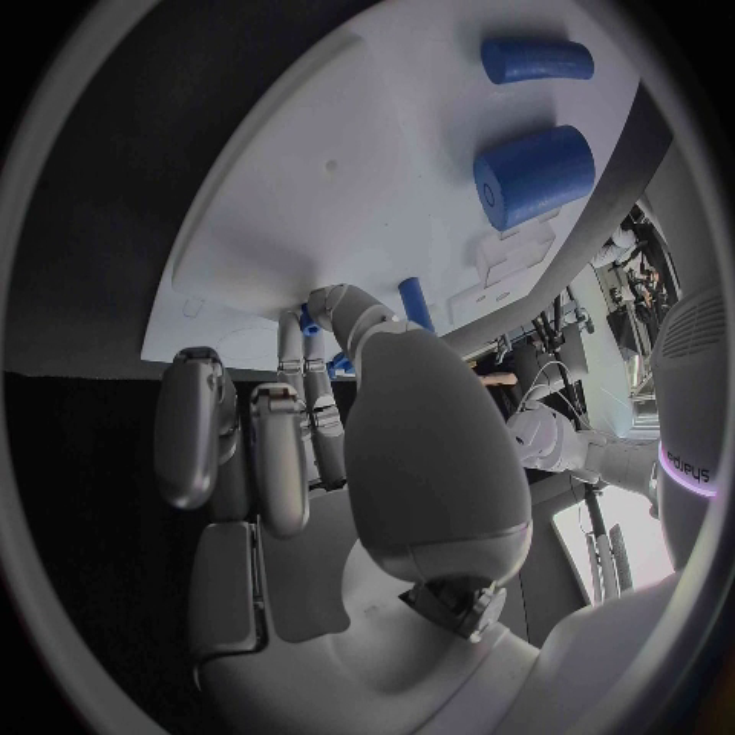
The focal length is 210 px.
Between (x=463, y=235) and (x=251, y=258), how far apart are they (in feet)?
0.450

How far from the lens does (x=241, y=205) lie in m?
0.061

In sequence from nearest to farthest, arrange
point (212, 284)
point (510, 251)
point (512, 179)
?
point (512, 179)
point (212, 284)
point (510, 251)

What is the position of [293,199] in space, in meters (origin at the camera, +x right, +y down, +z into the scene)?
(-0.028, -0.053, 0.069)

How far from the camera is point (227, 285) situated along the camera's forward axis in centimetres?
8.7

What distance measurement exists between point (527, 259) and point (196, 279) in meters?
0.237

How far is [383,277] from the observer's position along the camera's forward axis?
0.458 ft

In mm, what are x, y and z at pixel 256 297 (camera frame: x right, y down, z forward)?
(-60, -31, 105)

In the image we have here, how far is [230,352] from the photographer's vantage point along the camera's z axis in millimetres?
170

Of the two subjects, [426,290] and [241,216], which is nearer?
[241,216]

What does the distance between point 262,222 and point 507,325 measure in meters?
0.675

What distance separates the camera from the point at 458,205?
102 mm

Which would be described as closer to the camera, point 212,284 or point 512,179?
point 512,179

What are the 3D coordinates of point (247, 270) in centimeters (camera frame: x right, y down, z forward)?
(-5.6, -3.7, 8.6)

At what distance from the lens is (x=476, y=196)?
9.7 cm

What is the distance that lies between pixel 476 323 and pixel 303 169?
0.430 meters

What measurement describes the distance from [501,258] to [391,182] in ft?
0.359

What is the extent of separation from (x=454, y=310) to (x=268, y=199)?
0.237m

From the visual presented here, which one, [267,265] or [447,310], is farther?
[447,310]

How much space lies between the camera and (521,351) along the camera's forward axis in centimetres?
134.4

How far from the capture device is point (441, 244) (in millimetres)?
133

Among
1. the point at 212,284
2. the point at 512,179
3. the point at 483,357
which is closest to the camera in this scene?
the point at 512,179

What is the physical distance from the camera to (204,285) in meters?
0.080
